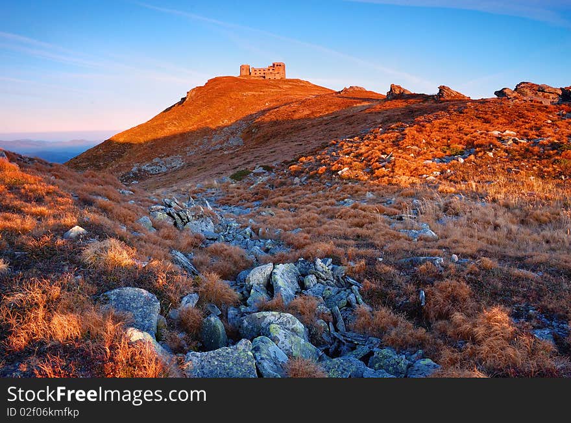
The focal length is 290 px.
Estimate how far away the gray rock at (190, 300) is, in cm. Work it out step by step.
Opposite edges: (181, 299), (198, 299)
Physical size ≈ 34.4 cm
Size in pixels = 198 − 181 = 17 px
Depth = focal length × physical size / size in pixels = 290 × 34.4 / 17 = 586.8 cm
